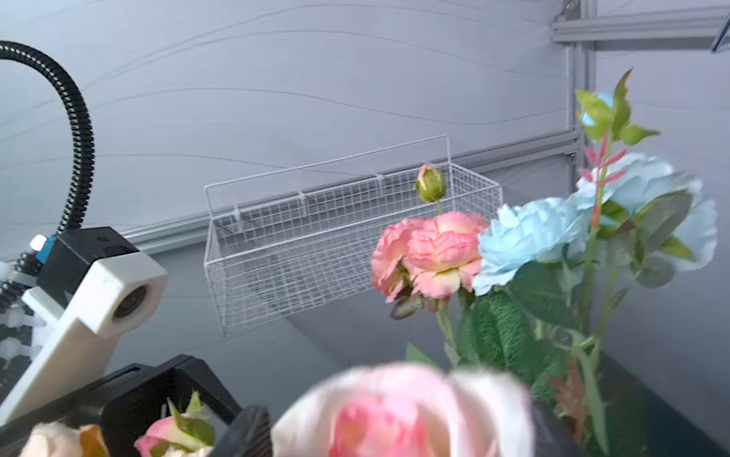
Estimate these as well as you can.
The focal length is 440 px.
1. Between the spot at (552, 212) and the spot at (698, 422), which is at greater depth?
I'd go with the spot at (698, 422).
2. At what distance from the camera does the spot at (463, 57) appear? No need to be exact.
66 cm.
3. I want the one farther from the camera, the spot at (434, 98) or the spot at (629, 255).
The farther one is the spot at (434, 98).
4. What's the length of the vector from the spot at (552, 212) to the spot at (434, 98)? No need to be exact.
Around 47 cm, point to point.
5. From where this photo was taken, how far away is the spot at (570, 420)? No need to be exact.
It's roughly 25 cm from the lens.
